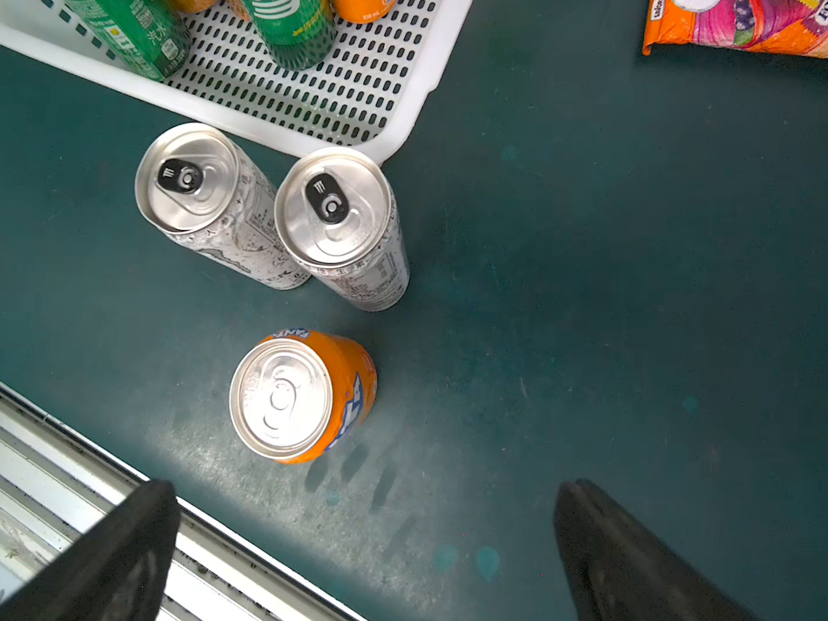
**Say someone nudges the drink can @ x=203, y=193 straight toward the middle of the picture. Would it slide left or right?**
Right.

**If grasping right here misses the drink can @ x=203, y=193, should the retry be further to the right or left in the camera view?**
Left.

